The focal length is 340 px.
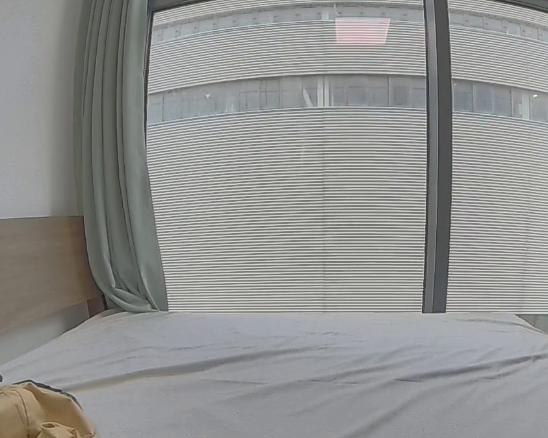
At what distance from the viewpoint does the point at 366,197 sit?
1530 mm

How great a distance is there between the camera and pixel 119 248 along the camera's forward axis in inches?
60.81

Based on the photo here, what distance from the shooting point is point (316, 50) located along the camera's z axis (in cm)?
159.2

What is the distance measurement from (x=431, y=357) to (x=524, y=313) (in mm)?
819

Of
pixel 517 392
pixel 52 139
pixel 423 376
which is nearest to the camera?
pixel 517 392

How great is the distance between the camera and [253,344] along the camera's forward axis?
1.05 meters

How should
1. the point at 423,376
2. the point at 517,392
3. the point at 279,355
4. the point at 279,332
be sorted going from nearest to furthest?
the point at 517,392 → the point at 423,376 → the point at 279,355 → the point at 279,332

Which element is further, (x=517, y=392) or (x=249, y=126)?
(x=249, y=126)

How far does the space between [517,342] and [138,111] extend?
1.84 meters

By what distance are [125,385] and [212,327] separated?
0.52 m

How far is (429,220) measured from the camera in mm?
1424

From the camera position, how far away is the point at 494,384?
2.048ft

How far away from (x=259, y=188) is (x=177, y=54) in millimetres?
823

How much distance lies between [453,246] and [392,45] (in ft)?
3.30

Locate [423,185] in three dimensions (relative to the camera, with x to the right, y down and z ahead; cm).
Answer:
(67.8, -17.7, 148.6)

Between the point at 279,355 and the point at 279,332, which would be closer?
the point at 279,355

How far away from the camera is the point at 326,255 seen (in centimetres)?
155.1

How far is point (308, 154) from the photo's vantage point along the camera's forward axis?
1.58 meters

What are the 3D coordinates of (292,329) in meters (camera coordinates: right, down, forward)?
(0.060, 0.406, 1.202)

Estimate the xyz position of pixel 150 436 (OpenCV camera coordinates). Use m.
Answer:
(-0.259, 0.398, 0.554)

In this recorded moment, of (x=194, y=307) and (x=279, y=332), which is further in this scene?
(x=194, y=307)

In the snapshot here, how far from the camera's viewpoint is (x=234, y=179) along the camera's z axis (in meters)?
1.63

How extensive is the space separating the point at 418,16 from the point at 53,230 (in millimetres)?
1933
